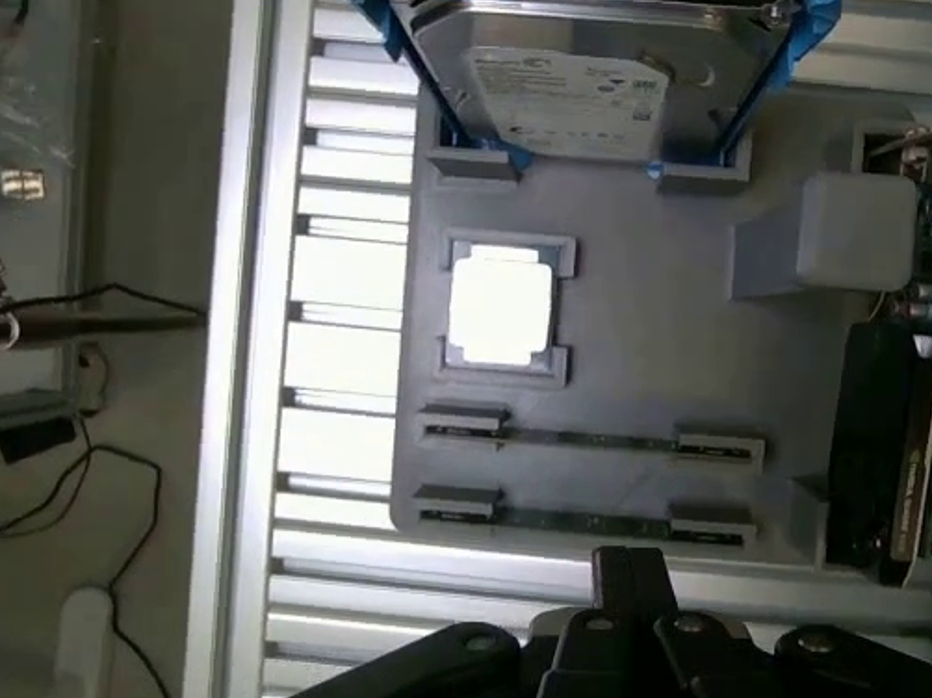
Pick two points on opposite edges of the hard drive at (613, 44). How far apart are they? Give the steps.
Actual size ≈ 11.2 cm
Opposite edges: (376, 25), (800, 59)
Apparent size = √((800 - 376)² + (59 - 25)²) = 425 px
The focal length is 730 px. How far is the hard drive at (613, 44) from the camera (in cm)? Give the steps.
Depth = focal length · actual size / apparent size = 730 · 11.2 / 425 = 19.2 cm
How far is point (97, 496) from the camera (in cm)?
120.3
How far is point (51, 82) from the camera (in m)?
1.024
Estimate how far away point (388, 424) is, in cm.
33.5
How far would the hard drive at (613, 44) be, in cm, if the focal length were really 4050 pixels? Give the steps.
Depth = focal length · actual size / apparent size = 4050 · 11.2 / 425 = 106.7 cm
